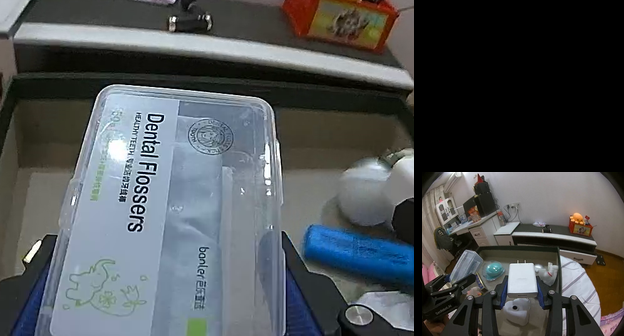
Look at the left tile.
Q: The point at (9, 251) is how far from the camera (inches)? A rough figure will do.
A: 7 in
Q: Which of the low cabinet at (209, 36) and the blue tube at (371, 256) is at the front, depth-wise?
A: The blue tube
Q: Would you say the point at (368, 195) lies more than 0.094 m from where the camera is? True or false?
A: True
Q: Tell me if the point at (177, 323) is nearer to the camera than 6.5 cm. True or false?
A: False
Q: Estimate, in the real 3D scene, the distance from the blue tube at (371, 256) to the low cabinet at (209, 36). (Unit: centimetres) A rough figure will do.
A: 88 cm
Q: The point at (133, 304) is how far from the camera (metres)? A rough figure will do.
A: 0.08 m
